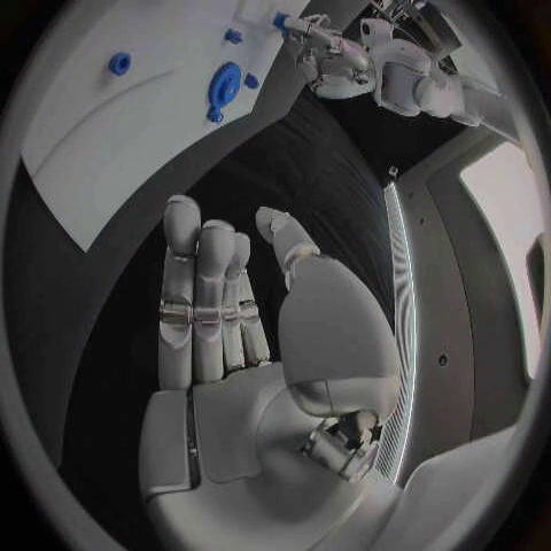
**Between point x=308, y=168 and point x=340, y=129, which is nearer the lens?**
point x=308, y=168

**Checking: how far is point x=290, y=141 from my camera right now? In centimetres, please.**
111.6

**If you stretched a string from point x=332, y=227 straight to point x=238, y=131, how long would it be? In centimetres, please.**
93.6

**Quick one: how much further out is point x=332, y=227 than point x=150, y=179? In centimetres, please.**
91.1

